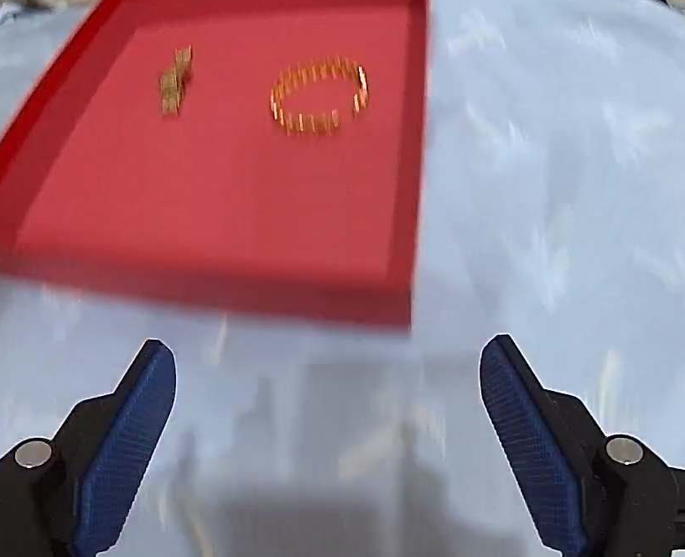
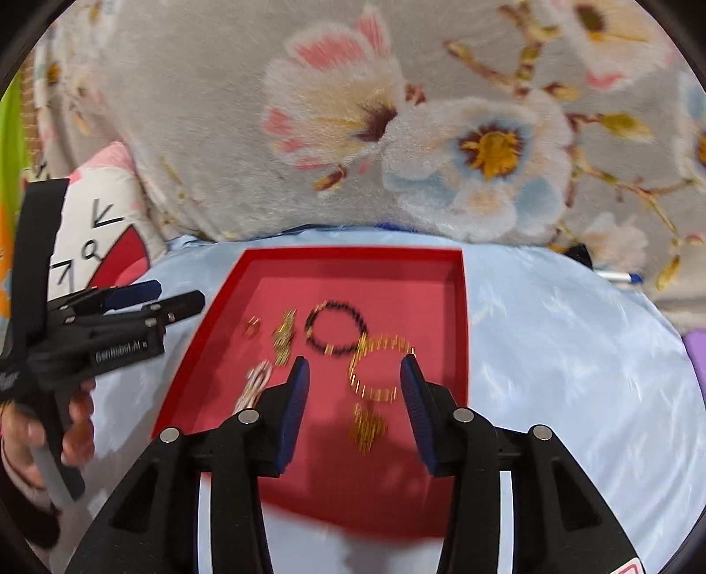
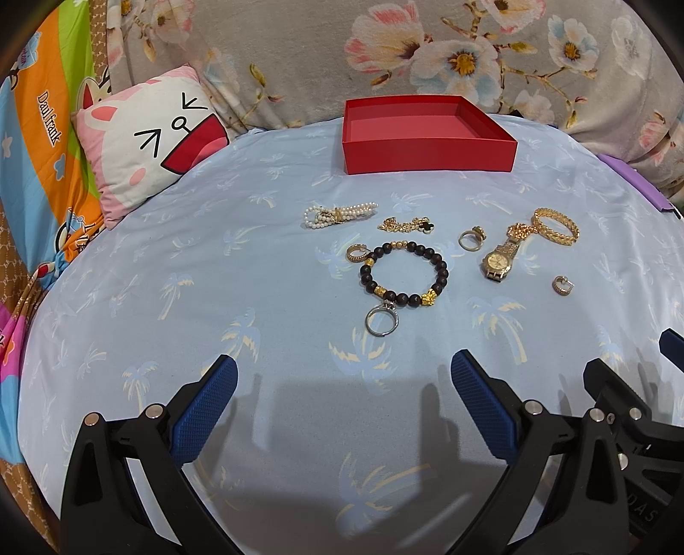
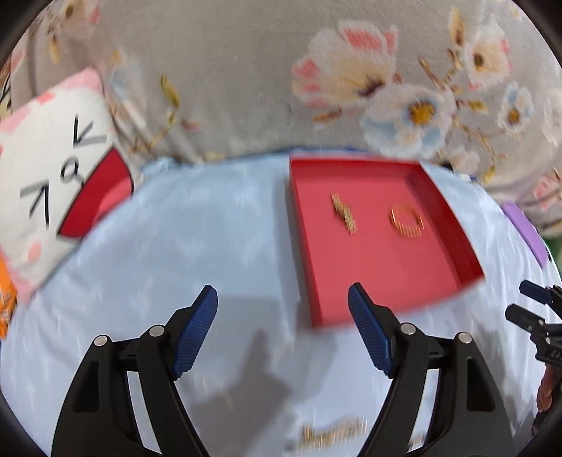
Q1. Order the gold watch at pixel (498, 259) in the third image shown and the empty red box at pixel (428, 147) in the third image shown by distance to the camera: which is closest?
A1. The gold watch.

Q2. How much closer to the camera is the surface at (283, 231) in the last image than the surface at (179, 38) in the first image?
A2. 53 mm.

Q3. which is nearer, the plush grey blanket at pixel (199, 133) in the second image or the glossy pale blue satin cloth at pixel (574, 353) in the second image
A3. The glossy pale blue satin cloth.

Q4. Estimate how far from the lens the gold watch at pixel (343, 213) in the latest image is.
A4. Approximately 298 mm.

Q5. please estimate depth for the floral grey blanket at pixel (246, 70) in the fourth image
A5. Approximately 279 mm.

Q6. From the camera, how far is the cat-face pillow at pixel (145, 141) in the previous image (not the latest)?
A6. Approximately 372 mm.

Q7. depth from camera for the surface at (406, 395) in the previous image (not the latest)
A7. Approximately 125 mm.

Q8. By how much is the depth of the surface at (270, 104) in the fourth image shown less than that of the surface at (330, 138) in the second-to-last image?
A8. 114 mm.

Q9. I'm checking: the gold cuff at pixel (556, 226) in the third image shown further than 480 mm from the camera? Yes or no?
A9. No.

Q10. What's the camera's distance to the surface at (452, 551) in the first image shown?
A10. Approximately 170 mm.

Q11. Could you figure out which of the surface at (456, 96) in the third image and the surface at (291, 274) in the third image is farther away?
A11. The surface at (456, 96) in the third image.

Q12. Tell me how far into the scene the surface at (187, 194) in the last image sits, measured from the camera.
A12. Approximately 330 mm.

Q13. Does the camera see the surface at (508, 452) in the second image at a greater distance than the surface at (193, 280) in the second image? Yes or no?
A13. No.

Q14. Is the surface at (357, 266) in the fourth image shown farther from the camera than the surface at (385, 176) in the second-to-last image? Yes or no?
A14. No.

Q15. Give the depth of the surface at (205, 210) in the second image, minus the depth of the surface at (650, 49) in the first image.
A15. 138 mm.

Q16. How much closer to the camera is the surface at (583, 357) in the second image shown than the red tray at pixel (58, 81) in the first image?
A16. 96 mm.

